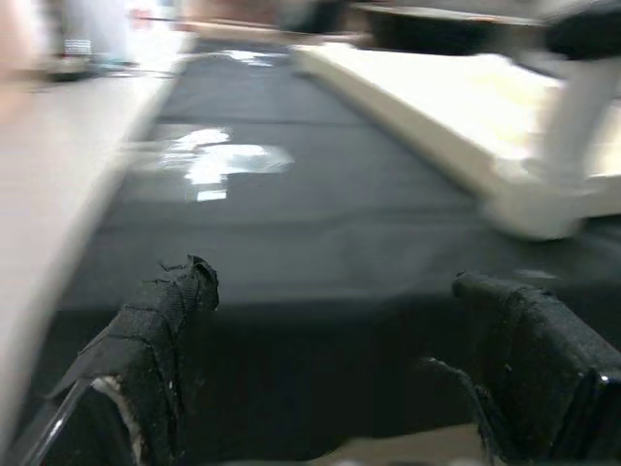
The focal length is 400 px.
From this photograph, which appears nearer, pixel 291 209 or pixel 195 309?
pixel 195 309

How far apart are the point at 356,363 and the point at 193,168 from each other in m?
0.185

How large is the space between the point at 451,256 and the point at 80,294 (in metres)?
0.189

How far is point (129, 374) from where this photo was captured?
0.060 meters

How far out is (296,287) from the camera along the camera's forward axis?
189 millimetres

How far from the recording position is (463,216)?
26.7 cm

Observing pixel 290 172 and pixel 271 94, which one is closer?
pixel 290 172

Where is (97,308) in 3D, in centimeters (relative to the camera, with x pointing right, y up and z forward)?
(-9.4, -3.2, 17.1)

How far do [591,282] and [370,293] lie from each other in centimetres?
12.4

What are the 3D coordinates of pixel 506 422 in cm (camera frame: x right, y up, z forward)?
(3.8, -3.8, 7.9)

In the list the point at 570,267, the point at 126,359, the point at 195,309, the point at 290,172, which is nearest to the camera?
the point at 126,359

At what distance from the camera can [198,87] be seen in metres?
0.480

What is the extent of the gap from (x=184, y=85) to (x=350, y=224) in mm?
349

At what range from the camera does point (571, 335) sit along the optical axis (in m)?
0.068

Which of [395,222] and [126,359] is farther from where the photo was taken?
[395,222]

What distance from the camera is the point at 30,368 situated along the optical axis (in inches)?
6.55

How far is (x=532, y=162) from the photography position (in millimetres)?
247

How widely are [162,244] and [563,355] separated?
18.9 cm

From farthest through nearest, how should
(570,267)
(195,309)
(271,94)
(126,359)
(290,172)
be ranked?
(271,94) → (290,172) → (570,267) → (195,309) → (126,359)

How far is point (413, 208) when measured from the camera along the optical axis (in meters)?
0.270

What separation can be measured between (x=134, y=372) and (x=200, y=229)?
0.168 metres

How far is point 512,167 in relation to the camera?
255 millimetres

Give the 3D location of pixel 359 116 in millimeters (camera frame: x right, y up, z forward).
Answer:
(50, 130, 446)
